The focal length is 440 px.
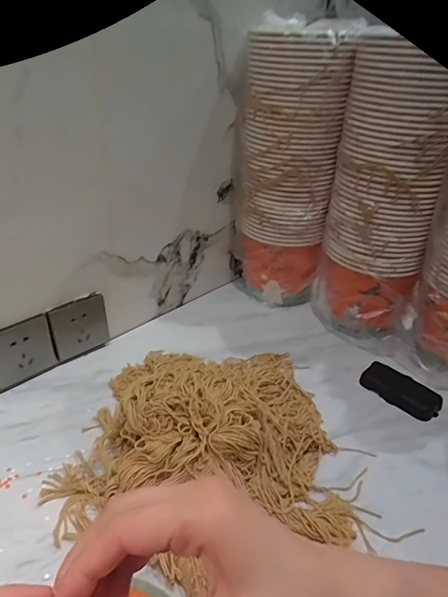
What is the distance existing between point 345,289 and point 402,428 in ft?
0.754

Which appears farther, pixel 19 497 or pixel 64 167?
pixel 64 167

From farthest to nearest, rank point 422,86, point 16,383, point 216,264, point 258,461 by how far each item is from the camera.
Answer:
point 216,264 > point 16,383 > point 422,86 > point 258,461

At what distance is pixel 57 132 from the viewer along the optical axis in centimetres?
53.6

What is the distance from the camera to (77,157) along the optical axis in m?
0.565

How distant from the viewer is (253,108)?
26.41 inches

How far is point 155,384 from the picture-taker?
52.0 centimetres

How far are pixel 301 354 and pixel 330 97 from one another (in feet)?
1.253

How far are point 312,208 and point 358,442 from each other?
0.356 m

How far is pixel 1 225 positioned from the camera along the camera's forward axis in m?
0.527

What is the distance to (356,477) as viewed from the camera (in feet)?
1.678

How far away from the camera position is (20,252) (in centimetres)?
55.3

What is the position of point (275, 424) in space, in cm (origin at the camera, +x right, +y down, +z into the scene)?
(6.0, 14.6, 50.6)

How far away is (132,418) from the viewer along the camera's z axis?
0.492 meters

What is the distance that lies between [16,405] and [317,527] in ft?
1.333

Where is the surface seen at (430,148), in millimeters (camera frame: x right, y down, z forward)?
(270, -196, 574)

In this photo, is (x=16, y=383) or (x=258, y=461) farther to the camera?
(x=16, y=383)

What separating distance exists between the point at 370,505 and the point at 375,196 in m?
0.395

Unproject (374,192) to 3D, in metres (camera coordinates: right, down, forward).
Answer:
(0.210, -0.148, 0.613)

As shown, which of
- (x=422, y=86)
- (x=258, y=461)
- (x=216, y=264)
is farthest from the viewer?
(x=216, y=264)

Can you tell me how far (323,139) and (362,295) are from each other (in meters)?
0.245

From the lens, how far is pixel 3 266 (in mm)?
544

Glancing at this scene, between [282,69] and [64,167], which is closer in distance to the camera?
[64,167]
